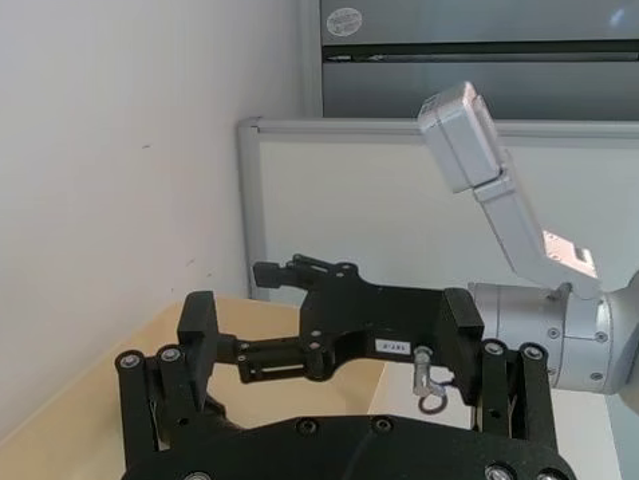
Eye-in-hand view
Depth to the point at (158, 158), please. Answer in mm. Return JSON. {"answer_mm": 628}
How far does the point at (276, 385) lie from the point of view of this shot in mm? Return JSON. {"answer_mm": 545}
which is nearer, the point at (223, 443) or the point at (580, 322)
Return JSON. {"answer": "point at (223, 443)"}
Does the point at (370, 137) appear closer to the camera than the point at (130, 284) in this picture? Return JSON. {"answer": false}
